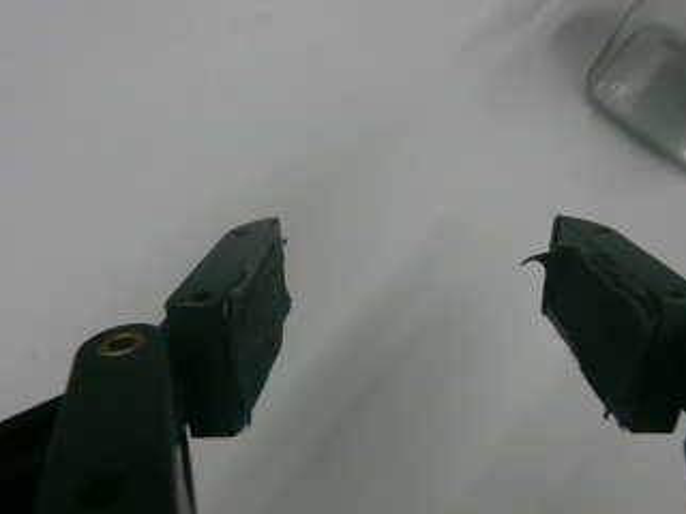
depth to the jar at x=674, y=95:
20.4 cm
pixel x=54, y=204 distance from viewpoint:
18.9 cm
camera distance difference pixel x=110, y=76 vs pixel x=219, y=296:
13.4 cm
line length pixel x=419, y=343 to the jar at x=674, y=95:
17.1 cm
